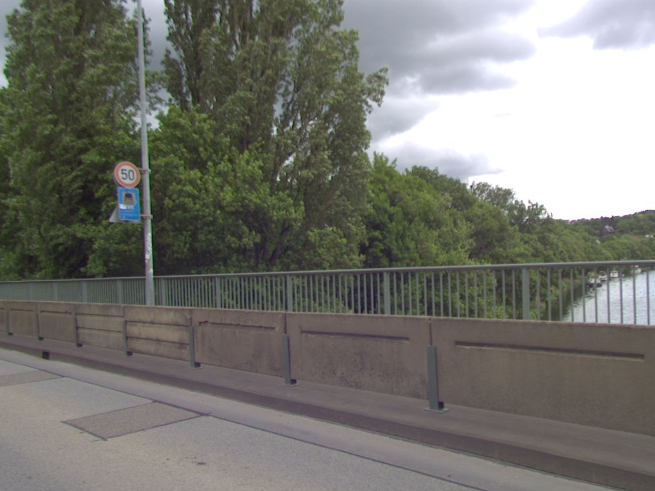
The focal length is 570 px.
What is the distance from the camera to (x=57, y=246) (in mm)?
27137

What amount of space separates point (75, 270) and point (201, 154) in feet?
27.8

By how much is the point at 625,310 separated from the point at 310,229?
26887 mm

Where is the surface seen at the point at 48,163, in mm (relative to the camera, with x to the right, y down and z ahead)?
(-13137, -3772, 28824)

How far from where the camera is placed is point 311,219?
31402 millimetres

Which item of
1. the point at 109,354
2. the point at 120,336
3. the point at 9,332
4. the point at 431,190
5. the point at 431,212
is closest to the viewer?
the point at 120,336

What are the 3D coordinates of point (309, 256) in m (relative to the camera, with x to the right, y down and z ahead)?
(-0.81, 0.54, 27.84)

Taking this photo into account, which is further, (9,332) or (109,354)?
(9,332)

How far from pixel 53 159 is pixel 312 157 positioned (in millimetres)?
12916

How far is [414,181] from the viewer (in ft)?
204

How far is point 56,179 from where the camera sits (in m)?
28.0

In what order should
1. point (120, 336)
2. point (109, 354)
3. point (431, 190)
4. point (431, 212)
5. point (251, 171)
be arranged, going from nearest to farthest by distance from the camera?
point (120, 336), point (109, 354), point (251, 171), point (431, 212), point (431, 190)

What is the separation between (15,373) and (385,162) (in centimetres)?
5159

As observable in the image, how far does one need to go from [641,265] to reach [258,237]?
24.2m

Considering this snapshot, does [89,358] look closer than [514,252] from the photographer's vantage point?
Yes

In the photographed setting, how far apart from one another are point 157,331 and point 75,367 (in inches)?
94.6

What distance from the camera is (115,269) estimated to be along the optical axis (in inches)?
1023

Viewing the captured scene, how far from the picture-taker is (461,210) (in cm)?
6858

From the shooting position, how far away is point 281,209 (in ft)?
89.5

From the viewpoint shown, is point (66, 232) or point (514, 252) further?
point (514, 252)

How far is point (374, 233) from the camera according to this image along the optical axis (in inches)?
1828

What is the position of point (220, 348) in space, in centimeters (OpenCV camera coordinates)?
(-137, 130, 751)

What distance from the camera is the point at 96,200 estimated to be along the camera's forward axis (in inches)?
1154
